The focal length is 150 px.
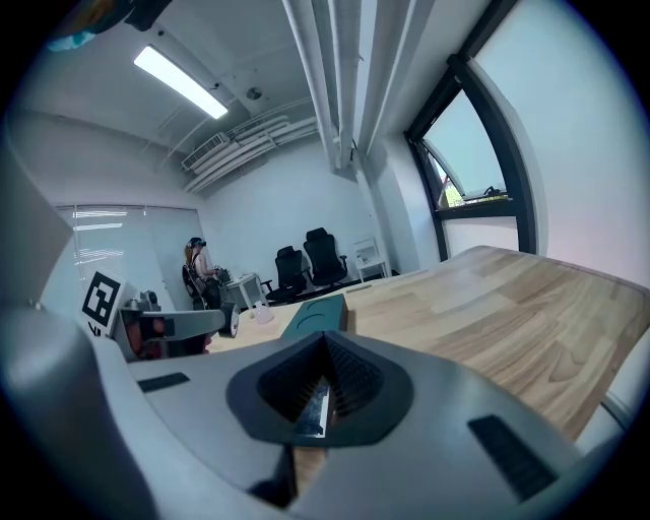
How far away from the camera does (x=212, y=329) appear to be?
6.15 inches

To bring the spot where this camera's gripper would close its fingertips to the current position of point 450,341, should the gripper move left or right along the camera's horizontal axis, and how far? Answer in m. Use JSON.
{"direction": "right", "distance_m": 0.259}

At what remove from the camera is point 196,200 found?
255.3 cm

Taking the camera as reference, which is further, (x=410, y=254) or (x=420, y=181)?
(x=410, y=254)

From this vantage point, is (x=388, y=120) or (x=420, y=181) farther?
(x=420, y=181)

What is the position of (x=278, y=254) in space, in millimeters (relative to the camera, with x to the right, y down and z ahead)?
(-814, -36, 2610)

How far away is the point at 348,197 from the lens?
2478 millimetres

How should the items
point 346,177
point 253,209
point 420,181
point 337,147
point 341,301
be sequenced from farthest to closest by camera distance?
point 253,209 → point 346,177 → point 337,147 → point 420,181 → point 341,301

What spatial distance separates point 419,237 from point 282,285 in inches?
83.04

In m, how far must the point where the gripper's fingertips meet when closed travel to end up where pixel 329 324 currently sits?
0.271

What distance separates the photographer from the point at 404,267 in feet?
6.402

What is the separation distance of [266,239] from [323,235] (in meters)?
1.063

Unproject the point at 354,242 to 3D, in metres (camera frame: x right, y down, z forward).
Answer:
(0.503, -0.243, 2.572)

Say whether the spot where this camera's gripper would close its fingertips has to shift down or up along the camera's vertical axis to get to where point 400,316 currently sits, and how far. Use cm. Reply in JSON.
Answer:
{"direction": "down", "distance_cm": 11.4}

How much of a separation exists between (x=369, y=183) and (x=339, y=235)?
976 millimetres

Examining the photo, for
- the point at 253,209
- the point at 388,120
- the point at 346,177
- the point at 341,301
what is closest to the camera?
the point at 341,301

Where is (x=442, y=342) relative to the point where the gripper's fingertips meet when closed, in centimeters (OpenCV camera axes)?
(24.5, 12.3, 13.6)

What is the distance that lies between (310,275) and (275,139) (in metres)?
2.311

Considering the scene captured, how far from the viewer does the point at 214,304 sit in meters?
1.968

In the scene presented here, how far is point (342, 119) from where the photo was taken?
3.743 ft

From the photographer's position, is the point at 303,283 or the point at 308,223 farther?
the point at 308,223

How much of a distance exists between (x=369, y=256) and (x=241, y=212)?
2.492 m

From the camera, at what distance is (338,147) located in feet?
6.409

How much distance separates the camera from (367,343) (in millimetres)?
83

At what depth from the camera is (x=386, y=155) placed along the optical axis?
1.353 metres

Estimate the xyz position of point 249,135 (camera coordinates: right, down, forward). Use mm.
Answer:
(-1259, -2003, 1994)

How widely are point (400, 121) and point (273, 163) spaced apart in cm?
225.2
